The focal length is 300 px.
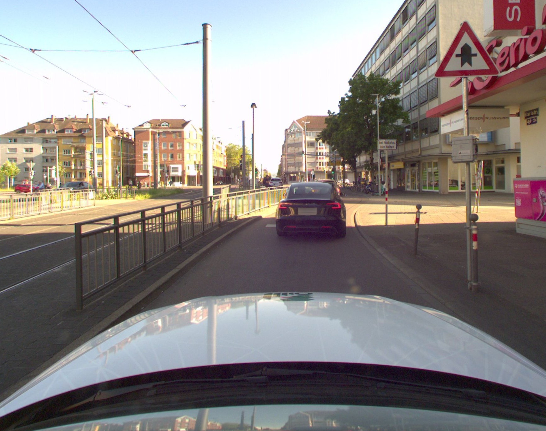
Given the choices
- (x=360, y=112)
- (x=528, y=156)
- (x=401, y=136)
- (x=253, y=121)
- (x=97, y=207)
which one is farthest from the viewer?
(x=401, y=136)

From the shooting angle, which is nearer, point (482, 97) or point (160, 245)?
point (160, 245)

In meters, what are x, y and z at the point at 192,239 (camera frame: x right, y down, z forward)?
(-1.81, 0.51, 7.06)

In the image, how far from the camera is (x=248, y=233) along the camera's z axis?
8.59 meters

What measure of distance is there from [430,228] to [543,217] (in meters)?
2.47

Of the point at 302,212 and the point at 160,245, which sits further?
the point at 302,212

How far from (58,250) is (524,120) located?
11354 mm

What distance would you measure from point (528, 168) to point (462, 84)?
17.6ft

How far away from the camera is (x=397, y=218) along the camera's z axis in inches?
426

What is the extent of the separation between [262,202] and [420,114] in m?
22.1

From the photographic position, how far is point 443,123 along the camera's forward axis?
8.63 m

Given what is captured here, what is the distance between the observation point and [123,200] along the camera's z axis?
21.4 m

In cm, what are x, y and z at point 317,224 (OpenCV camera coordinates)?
(108, 19, 730)

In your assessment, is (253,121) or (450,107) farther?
(253,121)

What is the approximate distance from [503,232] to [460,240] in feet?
6.07

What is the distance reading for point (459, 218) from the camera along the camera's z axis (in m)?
10.5

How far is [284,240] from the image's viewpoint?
739 centimetres

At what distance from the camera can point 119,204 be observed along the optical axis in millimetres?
19146

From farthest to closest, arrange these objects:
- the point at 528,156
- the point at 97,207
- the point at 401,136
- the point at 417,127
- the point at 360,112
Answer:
the point at 401,136 > the point at 417,127 > the point at 360,112 > the point at 97,207 > the point at 528,156

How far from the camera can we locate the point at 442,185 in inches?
968

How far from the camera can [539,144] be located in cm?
697

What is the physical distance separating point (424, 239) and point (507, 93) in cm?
383

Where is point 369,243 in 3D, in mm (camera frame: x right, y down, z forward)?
(2267, 621, 7147)
